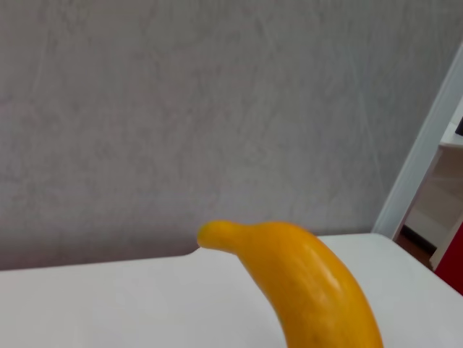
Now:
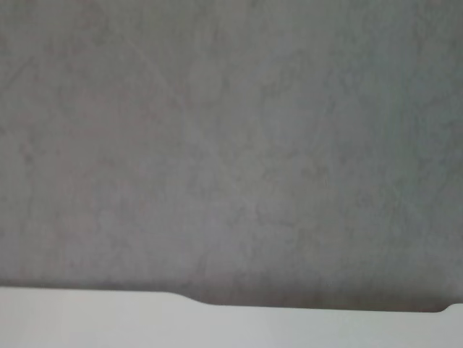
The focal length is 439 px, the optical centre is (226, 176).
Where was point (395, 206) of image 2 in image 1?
[141, 157]
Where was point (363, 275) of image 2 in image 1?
[112, 226]
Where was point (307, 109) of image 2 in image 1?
[16, 46]
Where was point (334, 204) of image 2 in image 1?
[69, 157]
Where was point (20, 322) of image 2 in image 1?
out of view
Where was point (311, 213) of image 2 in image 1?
[41, 167]
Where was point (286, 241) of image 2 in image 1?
[12, 199]
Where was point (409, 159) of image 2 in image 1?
[151, 107]
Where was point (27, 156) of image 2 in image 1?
out of view
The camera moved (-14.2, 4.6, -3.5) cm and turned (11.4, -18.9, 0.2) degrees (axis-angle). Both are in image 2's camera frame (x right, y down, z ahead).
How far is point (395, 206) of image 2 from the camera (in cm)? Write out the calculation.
In image 1: (141, 157)
Lens distortion: small
Corrected for the turn = (141, 157) rotated by (-11.4, 18.9, -0.2) degrees = (288, 246)
Parallax in x = 288 - 395 = -107 px
Pixels from centre = 288 - 226 = 62 px
Depth = (focal length * move right - pixels from centre * move ahead) / parallax = (439 * (-14.2) - 62 * (-3.5)) / (-107) = (-6233.8 - (-217)) / (-107) = -6016.8 / (-107) = 56.2 cm
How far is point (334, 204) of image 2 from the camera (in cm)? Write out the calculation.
In image 1: (69, 157)
Lens distortion: small
Corrected for the turn = (69, 157) rotated by (-11.4, 18.9, -0.2) degrees = (220, 245)
Parallax in x = 220 - 334 = -114 px
Pixels from centre = 220 - 226 = -6 px
Depth = (focal length * move right - pixels from centre * move ahead) / parallax = (439 * (-14.2) - (-6) * (-3.5)) / (-114) = (-6233.8 - 21) / (-114) = -6254.8 / (-114) = 54.9 cm
